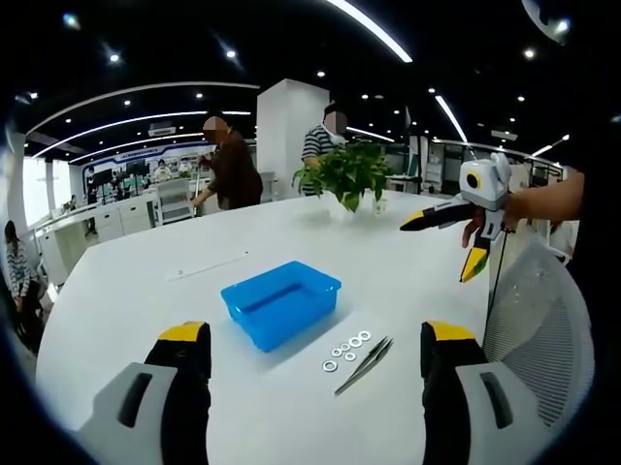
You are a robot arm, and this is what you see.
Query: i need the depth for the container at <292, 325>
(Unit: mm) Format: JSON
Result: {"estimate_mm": 269}
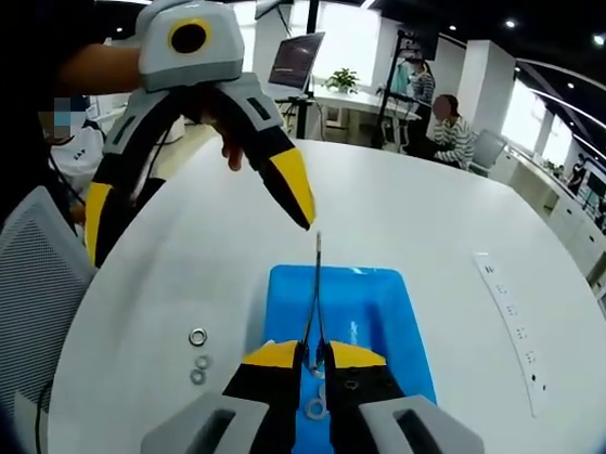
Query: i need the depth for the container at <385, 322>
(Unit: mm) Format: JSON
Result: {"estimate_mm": 201}
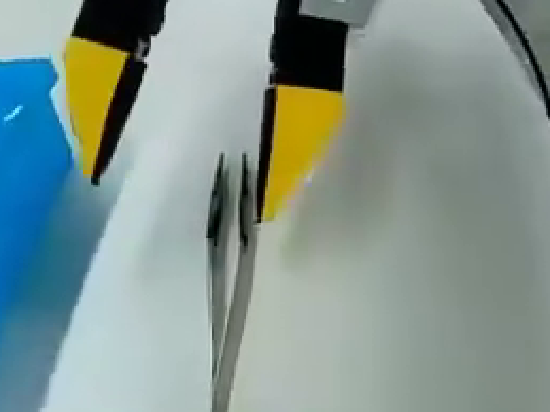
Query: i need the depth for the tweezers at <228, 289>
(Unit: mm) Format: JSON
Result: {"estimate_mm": 161}
